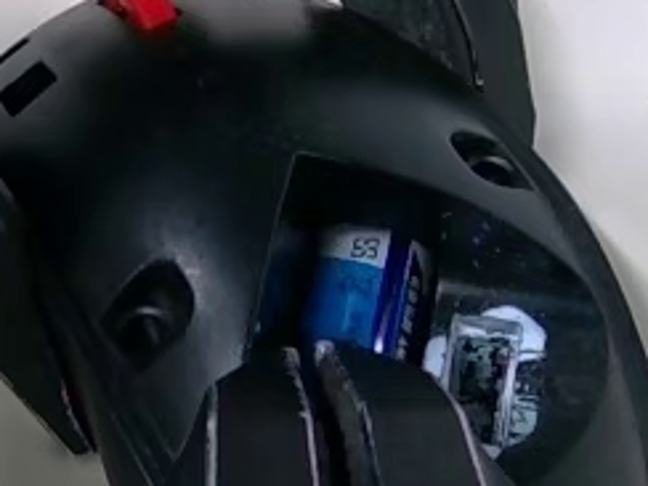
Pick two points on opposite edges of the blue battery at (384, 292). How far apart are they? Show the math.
Actual span ≈ 1.1 cm
Opposite edges: (315, 279), (425, 300)
Span in pixels = √((425 - 315)² + (300 - 279)²) = 112 px
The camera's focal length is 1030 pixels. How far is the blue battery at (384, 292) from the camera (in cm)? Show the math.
Distance = focal length × actual span / span in pixels = 1030 × 1.1 / 112 = 10.1 cm
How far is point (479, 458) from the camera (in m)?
0.072
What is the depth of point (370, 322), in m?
0.103
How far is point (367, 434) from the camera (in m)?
0.075
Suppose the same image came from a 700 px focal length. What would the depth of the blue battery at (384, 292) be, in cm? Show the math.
Distance = focal length × actual span / span in pixels = 700 × 1.1 / 112 = 6.9 cm
